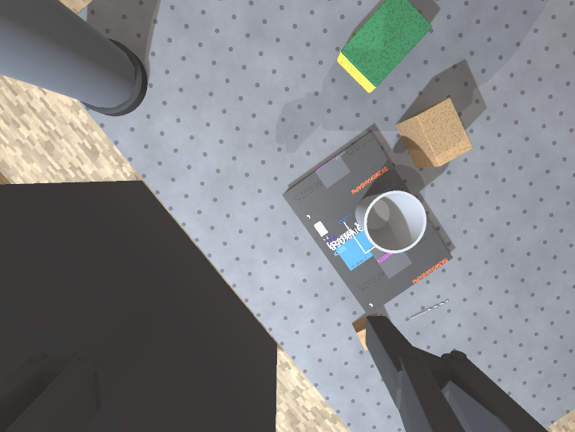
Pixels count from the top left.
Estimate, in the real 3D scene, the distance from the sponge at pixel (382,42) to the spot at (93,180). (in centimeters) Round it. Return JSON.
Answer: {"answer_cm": 127}
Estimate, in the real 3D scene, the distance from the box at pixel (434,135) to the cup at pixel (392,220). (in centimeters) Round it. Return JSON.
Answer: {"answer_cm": 11}
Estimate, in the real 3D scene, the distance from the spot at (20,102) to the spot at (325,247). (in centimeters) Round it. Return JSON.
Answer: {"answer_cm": 144}
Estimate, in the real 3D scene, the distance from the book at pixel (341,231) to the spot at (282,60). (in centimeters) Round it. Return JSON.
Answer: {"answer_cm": 24}
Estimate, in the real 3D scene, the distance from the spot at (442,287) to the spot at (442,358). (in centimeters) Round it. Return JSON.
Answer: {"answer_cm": 40}
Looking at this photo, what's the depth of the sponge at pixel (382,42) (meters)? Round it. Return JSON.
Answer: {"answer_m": 0.38}
